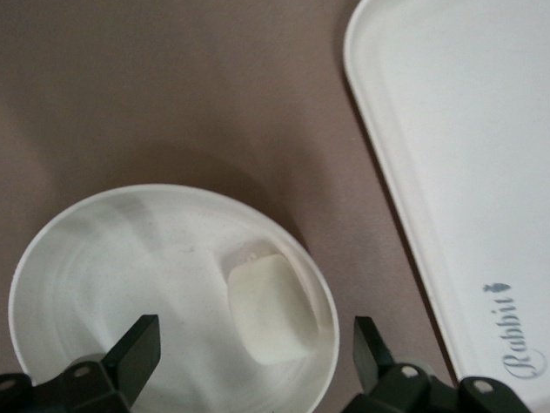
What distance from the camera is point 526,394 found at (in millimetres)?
241

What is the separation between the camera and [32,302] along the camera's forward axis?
199mm

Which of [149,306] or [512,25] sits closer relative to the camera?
[512,25]

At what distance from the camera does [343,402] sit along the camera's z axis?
246 mm

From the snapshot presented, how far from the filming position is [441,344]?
231 millimetres

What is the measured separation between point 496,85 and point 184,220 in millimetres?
189

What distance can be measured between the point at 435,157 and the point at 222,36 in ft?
0.443

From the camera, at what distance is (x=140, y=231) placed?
0.663 ft

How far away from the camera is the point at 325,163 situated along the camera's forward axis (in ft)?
0.641

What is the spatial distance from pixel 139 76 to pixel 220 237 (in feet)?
0.330

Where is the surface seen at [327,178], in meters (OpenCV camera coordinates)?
(0.031, -0.017, 0.198)

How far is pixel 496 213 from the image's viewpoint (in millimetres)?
202

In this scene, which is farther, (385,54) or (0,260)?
(0,260)

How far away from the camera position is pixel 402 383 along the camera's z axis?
9.9cm

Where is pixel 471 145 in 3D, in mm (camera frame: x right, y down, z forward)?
(111, -35, 189)

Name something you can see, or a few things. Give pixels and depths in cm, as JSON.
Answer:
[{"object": "small pale bun", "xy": [271, 307], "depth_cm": 20.3}]

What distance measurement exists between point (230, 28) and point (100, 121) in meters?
0.088
